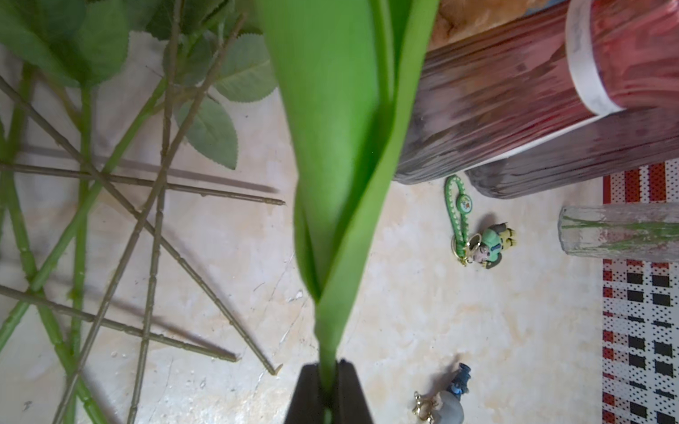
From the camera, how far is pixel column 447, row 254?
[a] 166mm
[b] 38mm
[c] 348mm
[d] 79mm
[c] 348mm
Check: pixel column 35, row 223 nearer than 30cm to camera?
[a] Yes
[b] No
[a] Yes
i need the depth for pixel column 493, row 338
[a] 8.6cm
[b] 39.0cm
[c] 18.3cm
[b] 39.0cm
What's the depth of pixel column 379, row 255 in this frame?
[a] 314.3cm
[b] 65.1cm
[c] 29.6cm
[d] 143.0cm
[c] 29.6cm
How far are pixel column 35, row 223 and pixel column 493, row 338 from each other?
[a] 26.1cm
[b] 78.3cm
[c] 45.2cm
[c] 45.2cm
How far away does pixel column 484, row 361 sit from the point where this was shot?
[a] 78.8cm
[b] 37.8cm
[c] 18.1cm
[b] 37.8cm
